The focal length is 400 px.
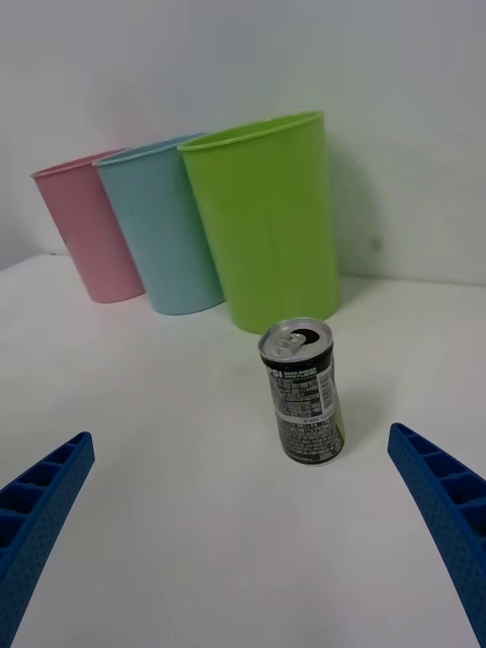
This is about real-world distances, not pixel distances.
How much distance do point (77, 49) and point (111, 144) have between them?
143 millimetres

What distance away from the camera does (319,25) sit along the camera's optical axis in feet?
1.386

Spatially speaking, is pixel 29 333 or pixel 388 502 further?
pixel 29 333

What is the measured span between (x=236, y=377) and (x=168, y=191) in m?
0.241

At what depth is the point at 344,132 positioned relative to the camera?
46.5 centimetres

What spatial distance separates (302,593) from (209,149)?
36.5 cm

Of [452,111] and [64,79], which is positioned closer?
[452,111]

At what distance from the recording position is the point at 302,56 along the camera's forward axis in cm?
44.8

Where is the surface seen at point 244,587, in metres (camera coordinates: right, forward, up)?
(0.003, 0.240, -0.159)

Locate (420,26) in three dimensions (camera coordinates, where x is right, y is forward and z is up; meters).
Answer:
(0.175, 0.379, 0.289)

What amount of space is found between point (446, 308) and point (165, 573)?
0.387 metres

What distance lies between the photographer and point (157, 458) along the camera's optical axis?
1.142 ft

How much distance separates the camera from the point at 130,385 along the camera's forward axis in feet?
1.491

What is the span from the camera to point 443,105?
1.317 ft

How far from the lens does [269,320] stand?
1.543 feet

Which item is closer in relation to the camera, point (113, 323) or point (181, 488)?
point (181, 488)

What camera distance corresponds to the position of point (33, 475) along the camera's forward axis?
0.116 metres

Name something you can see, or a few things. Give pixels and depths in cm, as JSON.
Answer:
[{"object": "can", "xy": [300, 390], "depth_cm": 26.7}]
